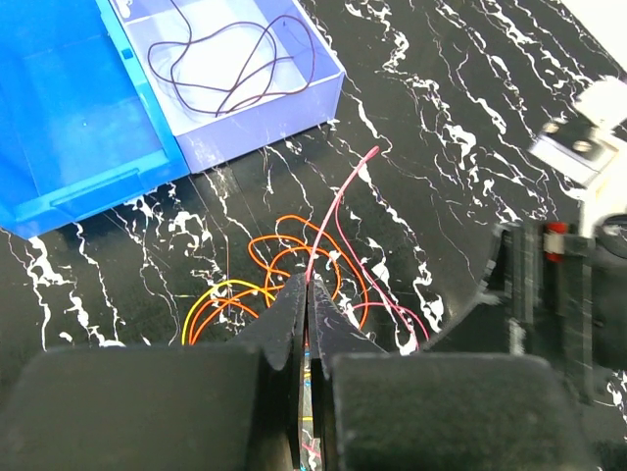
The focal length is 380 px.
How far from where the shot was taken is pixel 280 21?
421 millimetres

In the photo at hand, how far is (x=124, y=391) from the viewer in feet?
0.10

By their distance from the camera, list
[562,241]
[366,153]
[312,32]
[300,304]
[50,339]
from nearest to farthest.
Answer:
[300,304]
[562,241]
[50,339]
[312,32]
[366,153]

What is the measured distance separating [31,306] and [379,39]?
1.546 ft

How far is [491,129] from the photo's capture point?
438mm

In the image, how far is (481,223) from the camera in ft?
1.30

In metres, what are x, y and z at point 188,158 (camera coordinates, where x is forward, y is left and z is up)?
(0.355, 0.118, 0.075)

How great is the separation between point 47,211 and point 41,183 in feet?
0.26

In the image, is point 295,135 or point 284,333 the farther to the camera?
point 295,135

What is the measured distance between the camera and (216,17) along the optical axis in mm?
452

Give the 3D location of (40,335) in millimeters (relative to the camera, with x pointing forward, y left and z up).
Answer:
(327, 237, -83)

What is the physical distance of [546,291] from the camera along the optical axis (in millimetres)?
193

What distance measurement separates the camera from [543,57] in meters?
0.48

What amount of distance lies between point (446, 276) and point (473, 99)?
0.736 ft

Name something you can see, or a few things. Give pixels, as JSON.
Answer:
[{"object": "dark wire", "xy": [235, 68]}, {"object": "pink wire", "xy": [331, 208]}]

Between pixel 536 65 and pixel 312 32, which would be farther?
pixel 536 65

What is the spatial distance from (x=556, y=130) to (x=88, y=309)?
377 millimetres

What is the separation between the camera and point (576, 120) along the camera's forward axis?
0.20 m
